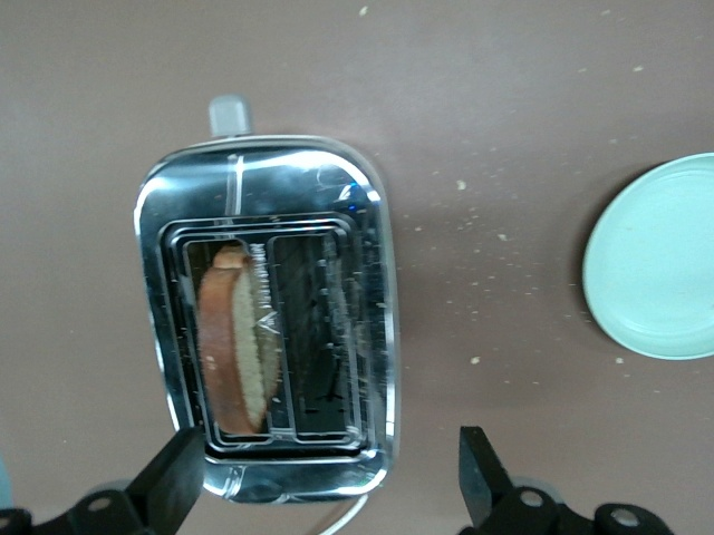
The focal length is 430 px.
Query: In this image, should the gripper shift left or right to widen the gap between itself and the bread slice seen at x=239, y=361? Format: JSON
Result: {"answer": "right"}
Query: Is the round pale green plate seen at x=648, y=266 positioned on the right or on the left of the bread slice seen at x=239, y=361, as seen in the image? Format: JSON
Result: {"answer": "right"}
Query: For reaching the round pale green plate seen at x=648, y=266, does the bread slice seen at x=239, y=361 go up or down in the picture? Format: JSON
Result: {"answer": "up"}
Query: Would going 100 mm forward leave the gripper's fingertips short of the round pale green plate seen at x=648, y=266? Format: JSON
Result: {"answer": true}
Query: Judging by depth from the camera, is the round pale green plate seen at x=648, y=266 closer or farther than the bread slice seen at x=239, y=361? Format: JSON
Result: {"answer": "farther"}
